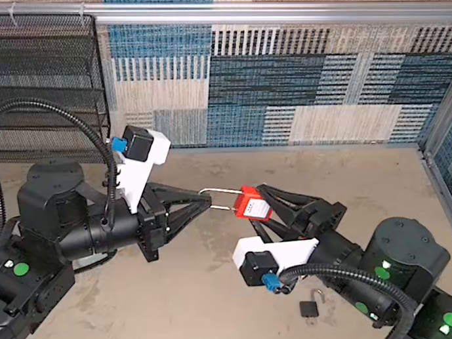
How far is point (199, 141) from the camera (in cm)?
127.0
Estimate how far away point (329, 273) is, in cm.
55.9
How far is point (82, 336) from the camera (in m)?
0.93
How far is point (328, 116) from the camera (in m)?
1.22
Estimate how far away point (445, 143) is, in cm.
122.7
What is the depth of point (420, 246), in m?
0.48
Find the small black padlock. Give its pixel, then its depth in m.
(312, 307), 0.953 m
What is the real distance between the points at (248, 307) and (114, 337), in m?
0.26
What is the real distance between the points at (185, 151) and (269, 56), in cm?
31.7
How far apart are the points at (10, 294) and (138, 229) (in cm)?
15.8
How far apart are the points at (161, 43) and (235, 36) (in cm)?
15.8
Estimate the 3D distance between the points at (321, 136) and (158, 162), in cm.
82.3
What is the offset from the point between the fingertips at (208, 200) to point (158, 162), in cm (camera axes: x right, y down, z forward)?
-6.1, -4.3, -7.0
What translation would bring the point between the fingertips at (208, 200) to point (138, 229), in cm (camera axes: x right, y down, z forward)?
-8.5, 3.3, -5.1
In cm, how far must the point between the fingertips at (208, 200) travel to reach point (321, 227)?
14.3
